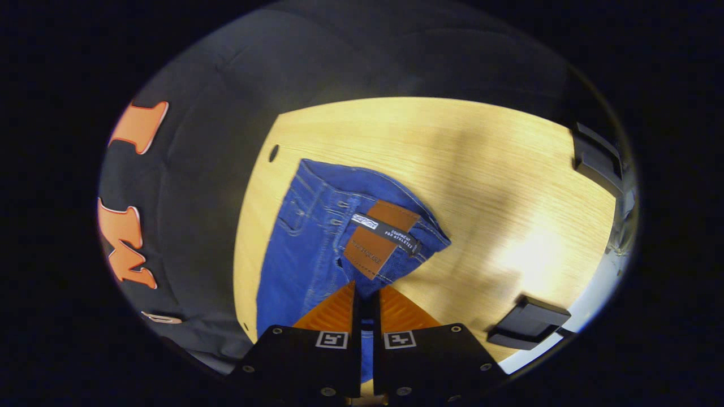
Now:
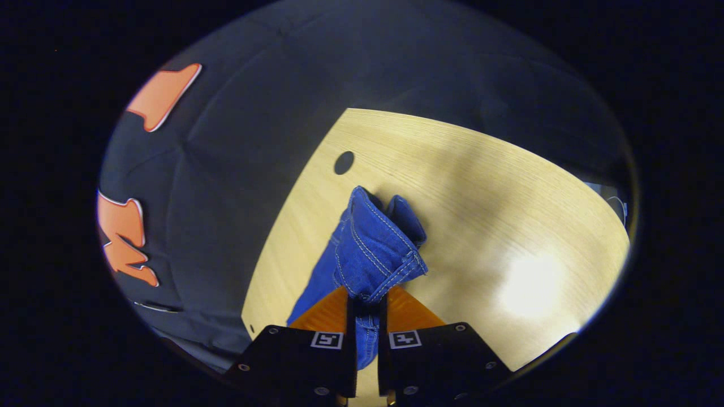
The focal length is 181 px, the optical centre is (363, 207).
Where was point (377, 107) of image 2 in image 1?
[302, 110]
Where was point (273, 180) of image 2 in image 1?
[232, 180]
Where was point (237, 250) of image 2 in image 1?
[216, 244]
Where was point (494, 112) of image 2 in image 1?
[406, 87]
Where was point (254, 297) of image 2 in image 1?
[238, 290]
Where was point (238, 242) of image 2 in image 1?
[216, 236]
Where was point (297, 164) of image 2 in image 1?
[248, 166]
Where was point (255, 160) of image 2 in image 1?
[217, 167]
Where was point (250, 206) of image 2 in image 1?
[220, 204]
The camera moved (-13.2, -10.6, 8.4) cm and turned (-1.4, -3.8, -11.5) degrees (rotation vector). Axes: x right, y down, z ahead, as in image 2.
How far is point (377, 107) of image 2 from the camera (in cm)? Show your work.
Match in image 1: (302, 110)
Lens distortion: too large to triangulate
Depth by eye ≈ 42.4 cm
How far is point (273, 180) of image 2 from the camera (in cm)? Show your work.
Match in image 1: (232, 180)
Lens distortion: too large to triangulate
Depth by eye ≈ 38.1 cm
